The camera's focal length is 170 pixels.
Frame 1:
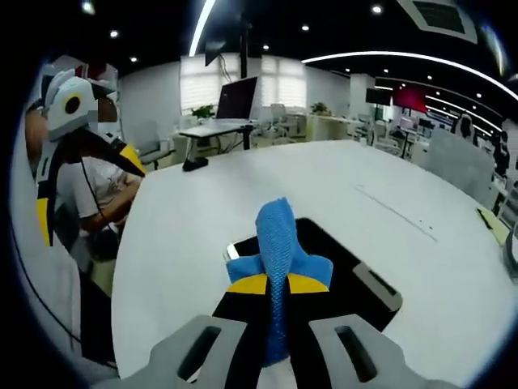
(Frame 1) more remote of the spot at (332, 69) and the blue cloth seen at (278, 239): The spot at (332, 69).
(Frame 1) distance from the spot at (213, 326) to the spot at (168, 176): 58.7 cm.
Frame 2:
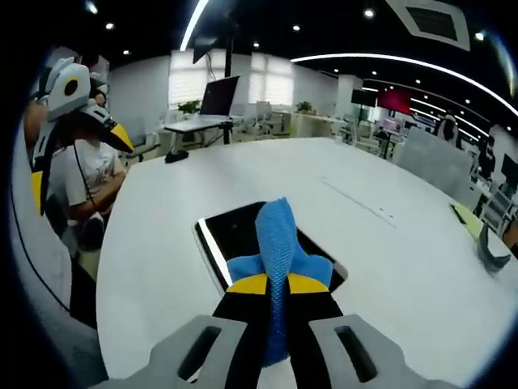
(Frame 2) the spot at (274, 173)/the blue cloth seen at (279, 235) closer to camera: The blue cloth seen at (279, 235).
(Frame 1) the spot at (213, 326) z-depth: 5.1 cm.
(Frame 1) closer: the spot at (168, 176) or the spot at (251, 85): The spot at (168, 176).
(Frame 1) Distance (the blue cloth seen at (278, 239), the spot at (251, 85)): 78.6 cm.
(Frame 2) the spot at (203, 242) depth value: 25.1 cm.
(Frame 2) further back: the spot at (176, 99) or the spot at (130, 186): The spot at (176, 99).
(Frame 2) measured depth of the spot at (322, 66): 455.0 cm.
